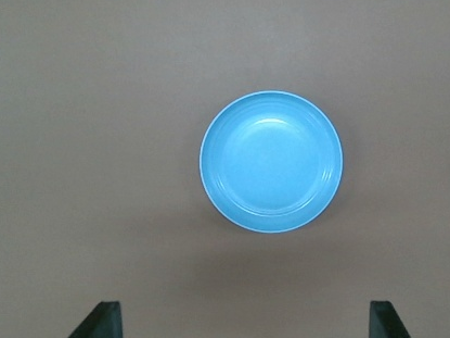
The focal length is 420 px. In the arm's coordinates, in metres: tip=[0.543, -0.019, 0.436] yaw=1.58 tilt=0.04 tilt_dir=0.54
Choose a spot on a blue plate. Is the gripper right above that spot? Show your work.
Blue plate: at (271, 151)
Spot straight below the gripper: (259, 156)
Gap right in the picture ≈ 0.017 m
Gap up in the picture ≈ 0.007 m
Picture right, in the arm's axes = (cos(yaw), sin(yaw)) = (cos(1.58), sin(1.58)) = (-0.009, 1.000)
Picture up, in the arm's axes = (-sin(yaw), cos(yaw)) = (-1.000, -0.009)
Move = gap right × picture right + gap up × picture up = 0.017 × (-0.009, 1.000) + 0.007 × (-1.000, -0.009) = (-0.007, 0.017) m
New position = tip + move = (0.543, -0.019) + (-0.007, 0.017) = (0.536, -0.002) m
Length of the move = √((-0.007)² + 0.017²) = 0.018 m
Lined up (within 0.02 m)? 0.018 < 0.02, so yes
